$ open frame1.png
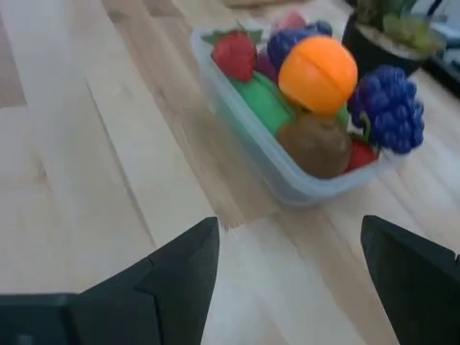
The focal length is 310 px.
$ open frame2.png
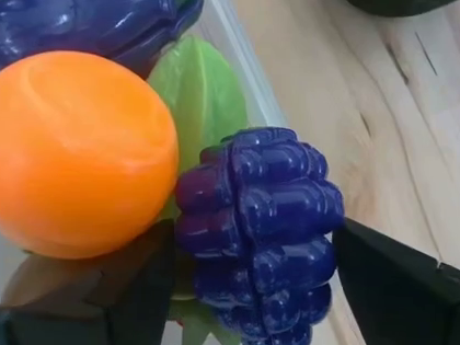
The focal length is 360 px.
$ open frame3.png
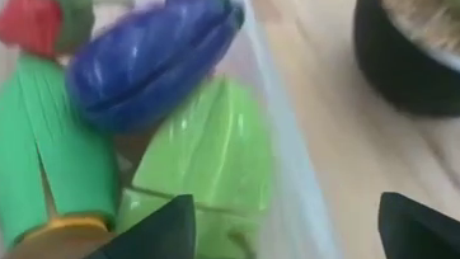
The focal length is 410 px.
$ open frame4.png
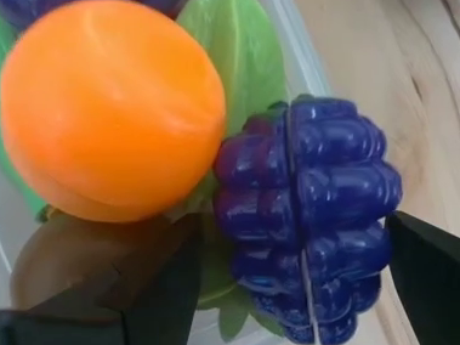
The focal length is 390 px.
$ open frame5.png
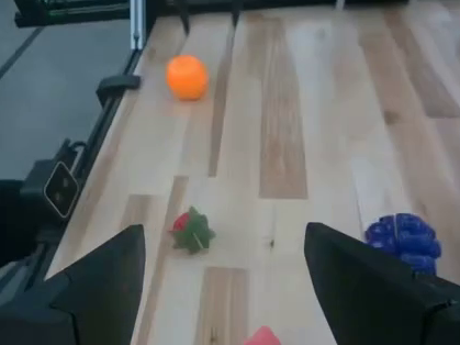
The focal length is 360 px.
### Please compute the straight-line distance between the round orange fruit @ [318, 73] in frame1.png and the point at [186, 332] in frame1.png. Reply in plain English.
roughly 0.172 m

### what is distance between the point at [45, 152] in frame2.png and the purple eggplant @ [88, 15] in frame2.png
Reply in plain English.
Just about 0.049 m.

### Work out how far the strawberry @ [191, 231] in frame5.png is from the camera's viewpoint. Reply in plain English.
It's 0.298 m away.

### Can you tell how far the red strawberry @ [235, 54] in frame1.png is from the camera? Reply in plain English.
About 0.223 m.

